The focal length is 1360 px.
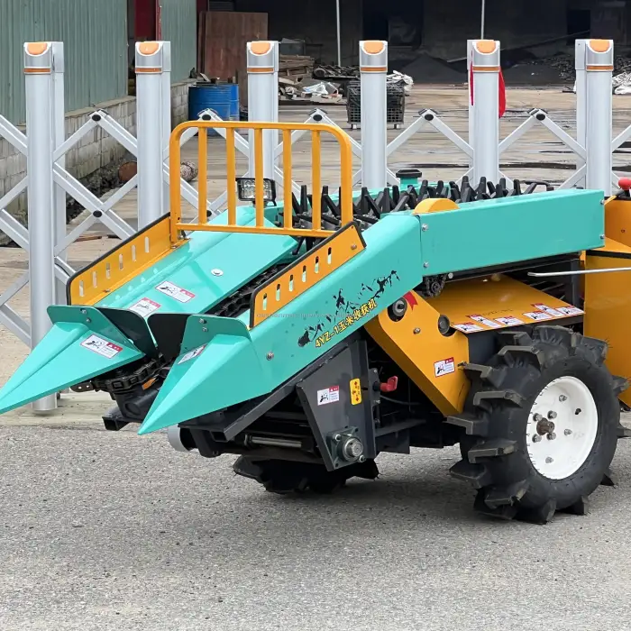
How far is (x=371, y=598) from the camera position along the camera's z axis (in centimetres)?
465

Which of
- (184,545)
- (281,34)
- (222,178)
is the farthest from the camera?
(281,34)

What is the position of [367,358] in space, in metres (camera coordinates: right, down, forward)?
(0.20, 0.16, 5.23)

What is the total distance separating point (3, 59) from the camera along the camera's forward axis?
48.0ft

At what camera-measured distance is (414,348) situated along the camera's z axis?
523cm

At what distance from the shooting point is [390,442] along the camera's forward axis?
5527 millimetres

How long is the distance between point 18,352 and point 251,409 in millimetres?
4246

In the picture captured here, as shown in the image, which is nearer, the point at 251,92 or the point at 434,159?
the point at 251,92

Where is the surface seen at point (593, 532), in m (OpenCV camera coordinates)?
(1.10, 0.86, 5.39)

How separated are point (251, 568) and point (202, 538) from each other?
1.42 ft

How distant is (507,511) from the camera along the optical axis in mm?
5410

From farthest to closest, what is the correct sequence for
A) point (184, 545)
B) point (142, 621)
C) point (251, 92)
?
point (251, 92) > point (184, 545) > point (142, 621)

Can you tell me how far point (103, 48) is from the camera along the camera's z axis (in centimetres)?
2061

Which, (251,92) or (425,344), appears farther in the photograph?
(251,92)

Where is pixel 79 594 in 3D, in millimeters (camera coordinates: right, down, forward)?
(-819, 969, 4723)

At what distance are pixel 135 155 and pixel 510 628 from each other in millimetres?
4078

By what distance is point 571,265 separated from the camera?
5.92 m

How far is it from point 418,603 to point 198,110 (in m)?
24.1

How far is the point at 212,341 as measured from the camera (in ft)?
15.7

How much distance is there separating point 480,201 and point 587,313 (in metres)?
0.80

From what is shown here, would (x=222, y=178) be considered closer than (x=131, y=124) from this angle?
Yes

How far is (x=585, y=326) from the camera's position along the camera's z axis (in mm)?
6078

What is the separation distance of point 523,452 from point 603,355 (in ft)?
2.05
